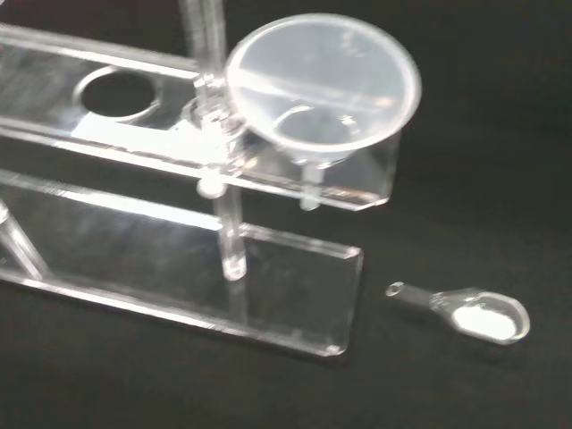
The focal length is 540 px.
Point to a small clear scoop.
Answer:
(465, 311)

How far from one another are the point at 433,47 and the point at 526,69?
105mm

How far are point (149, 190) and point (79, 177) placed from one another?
0.066 m

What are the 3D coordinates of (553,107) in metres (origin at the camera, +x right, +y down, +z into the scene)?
(0.276, -0.113, 0.575)

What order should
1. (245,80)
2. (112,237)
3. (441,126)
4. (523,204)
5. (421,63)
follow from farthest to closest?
(421,63)
(441,126)
(523,204)
(112,237)
(245,80)

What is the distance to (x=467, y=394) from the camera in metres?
0.399

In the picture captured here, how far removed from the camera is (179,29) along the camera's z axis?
623 mm

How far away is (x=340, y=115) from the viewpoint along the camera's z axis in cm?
29.5

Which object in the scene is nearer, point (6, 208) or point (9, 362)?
point (9, 362)

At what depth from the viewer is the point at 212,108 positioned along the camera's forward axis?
29.4 centimetres

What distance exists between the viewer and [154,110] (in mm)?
304

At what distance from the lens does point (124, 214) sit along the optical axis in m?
0.478

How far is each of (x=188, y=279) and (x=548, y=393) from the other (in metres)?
0.285

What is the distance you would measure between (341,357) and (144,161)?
0.216 metres

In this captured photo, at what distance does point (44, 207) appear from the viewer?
1.571ft

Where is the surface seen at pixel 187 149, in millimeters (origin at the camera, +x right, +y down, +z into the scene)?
(-53, -35, 287)

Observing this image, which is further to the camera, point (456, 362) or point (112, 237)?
point (112, 237)

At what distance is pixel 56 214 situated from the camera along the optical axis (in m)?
0.475
